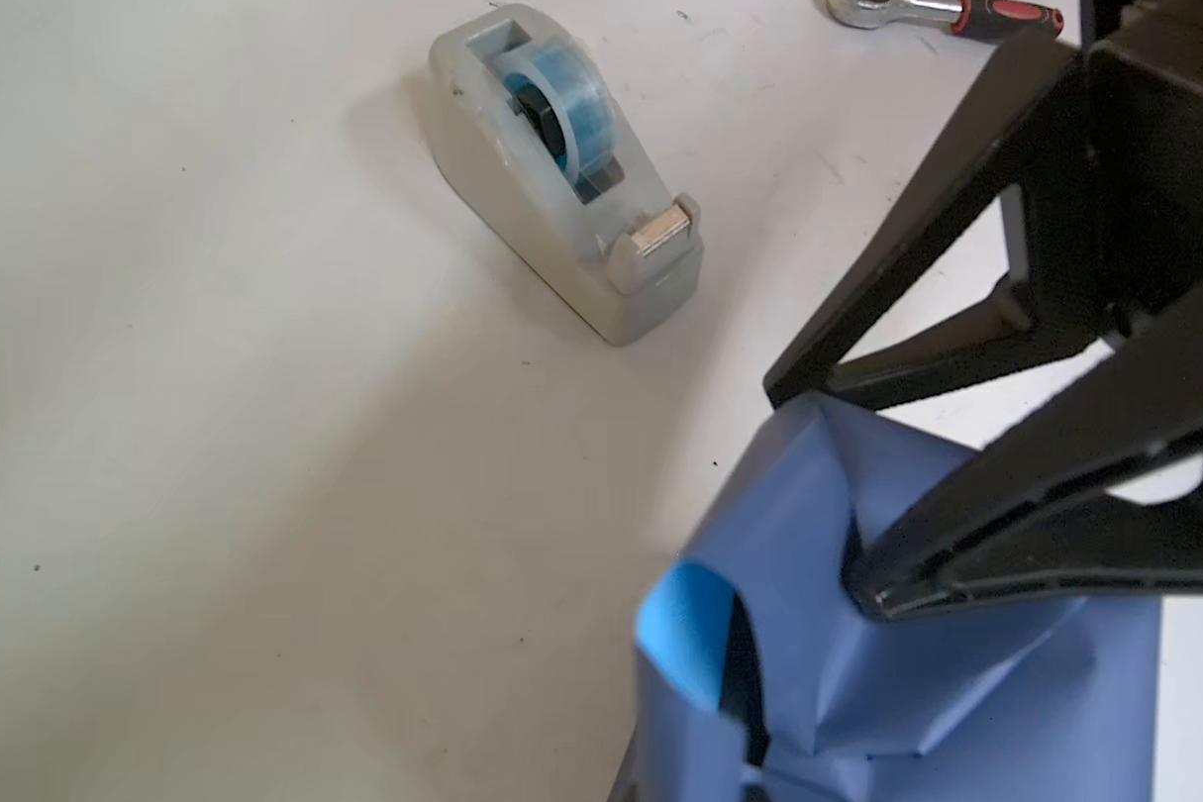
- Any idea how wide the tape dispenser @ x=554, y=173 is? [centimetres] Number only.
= 6.7
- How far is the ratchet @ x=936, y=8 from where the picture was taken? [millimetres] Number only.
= 372
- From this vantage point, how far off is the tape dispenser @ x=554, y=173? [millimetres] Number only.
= 242
